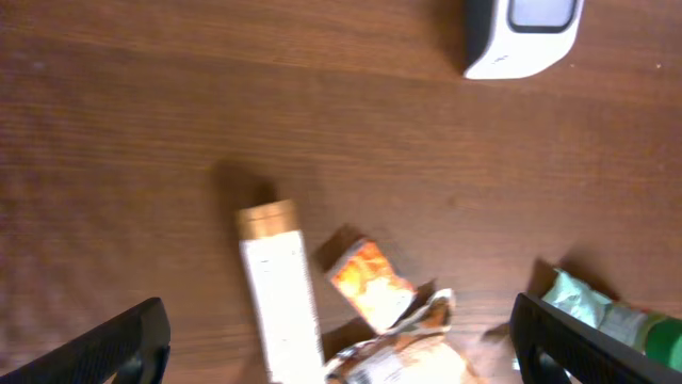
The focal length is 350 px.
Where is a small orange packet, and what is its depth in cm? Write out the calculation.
Location: (377, 291)
Edge pixels: (344, 253), (400, 315)
Apparent size = √((400 − 344)² + (315 − 253)²) = 84 px
Physical size ≈ 7.9 cm
Depth = focal length × physical size ÷ apparent size = 350 × 7.9 ÷ 84 = 32.9 cm
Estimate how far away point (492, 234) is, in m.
0.377
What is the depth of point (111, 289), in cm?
29.3
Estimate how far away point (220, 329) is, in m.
0.314
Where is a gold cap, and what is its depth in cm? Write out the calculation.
Location: (266, 220)
Edge pixels: (239, 227), (294, 214)
Apparent size = √((294 − 239)² + (227 − 214)²) = 57 px
Physical size ≈ 4.5 cm
Depth = focal length × physical size ÷ apparent size = 350 × 4.5 ÷ 57 = 27.6 cm
